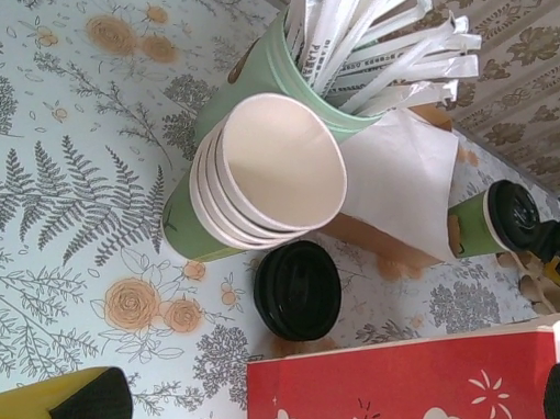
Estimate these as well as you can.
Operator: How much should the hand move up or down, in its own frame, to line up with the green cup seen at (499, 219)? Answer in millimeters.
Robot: 129 mm down
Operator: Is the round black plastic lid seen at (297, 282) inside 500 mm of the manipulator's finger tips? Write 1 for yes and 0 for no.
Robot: 1
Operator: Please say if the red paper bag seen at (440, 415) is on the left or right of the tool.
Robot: right
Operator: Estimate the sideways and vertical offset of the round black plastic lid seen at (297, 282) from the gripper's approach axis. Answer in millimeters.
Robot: 32 mm left, then 146 mm down
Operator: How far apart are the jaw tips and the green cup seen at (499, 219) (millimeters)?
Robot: 435 mm
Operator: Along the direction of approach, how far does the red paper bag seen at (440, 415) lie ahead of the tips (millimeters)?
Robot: 83 mm
